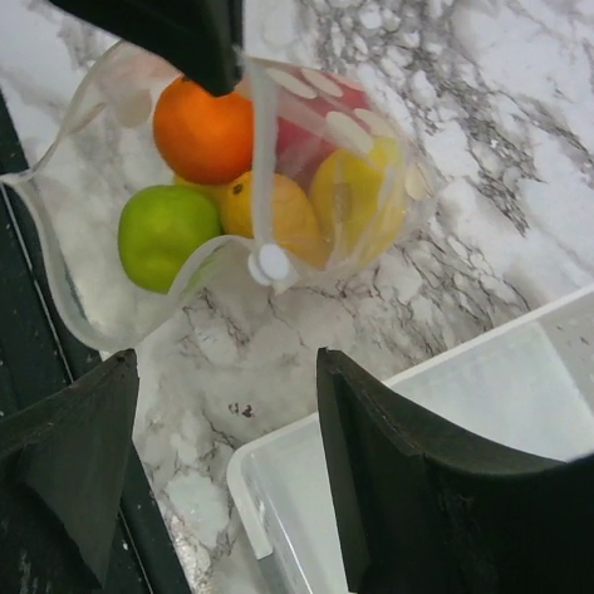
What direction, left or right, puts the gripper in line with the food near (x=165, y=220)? left
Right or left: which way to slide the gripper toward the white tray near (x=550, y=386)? right
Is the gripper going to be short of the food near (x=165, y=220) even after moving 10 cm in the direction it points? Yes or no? Yes
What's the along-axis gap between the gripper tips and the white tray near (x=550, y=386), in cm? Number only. 11.8
